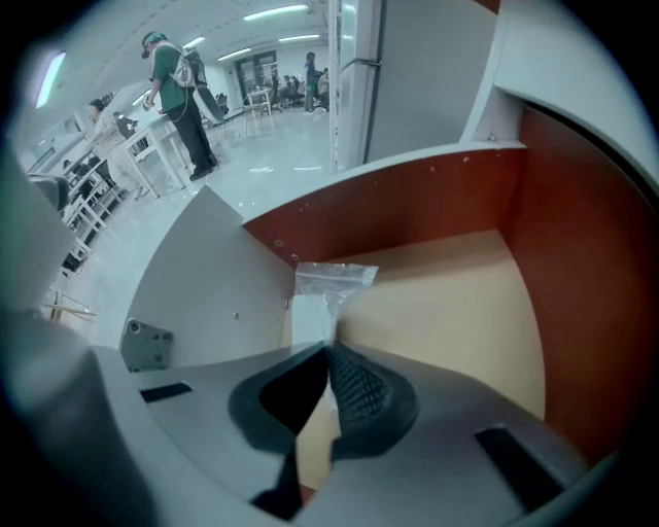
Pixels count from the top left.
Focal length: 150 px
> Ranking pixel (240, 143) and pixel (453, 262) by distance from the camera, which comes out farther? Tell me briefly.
For pixel (240, 143) versus pixel (453, 262), the deeper object is pixel (240, 143).
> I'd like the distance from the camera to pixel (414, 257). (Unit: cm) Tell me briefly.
Relative to the camera, pixel (414, 257) sits at a depth of 14.2 cm.
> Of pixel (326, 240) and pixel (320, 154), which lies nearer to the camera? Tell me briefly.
Between pixel (326, 240) and pixel (320, 154), the one more in the foreground is pixel (326, 240).
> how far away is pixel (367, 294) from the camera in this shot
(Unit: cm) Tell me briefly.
Seen from the camera, pixel (367, 294) lies at a depth of 14.6 cm.
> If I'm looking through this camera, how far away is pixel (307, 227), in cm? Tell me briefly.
Pixel (307, 227) is at a depth of 14.0 cm.
